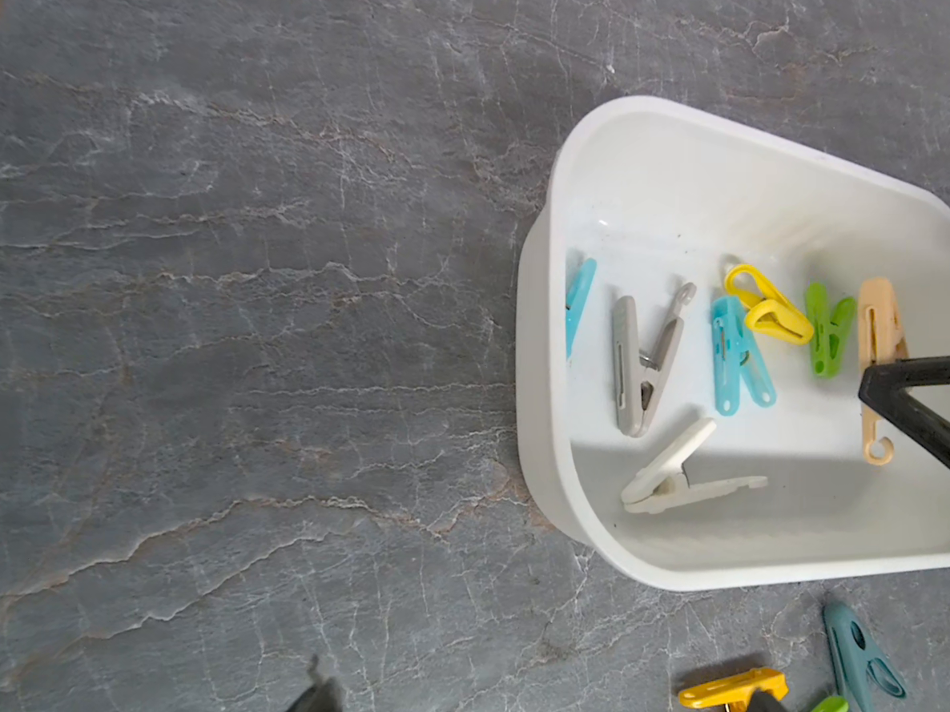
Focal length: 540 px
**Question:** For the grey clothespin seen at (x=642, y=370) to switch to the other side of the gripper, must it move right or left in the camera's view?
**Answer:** left

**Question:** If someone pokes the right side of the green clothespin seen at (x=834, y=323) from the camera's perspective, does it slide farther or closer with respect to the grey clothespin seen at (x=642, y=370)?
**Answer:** closer

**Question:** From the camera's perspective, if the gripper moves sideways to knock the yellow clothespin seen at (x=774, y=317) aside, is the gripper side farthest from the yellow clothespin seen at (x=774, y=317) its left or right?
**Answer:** left

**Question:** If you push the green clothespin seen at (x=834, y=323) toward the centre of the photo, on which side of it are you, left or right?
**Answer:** right

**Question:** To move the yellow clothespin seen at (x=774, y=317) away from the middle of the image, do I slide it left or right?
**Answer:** right

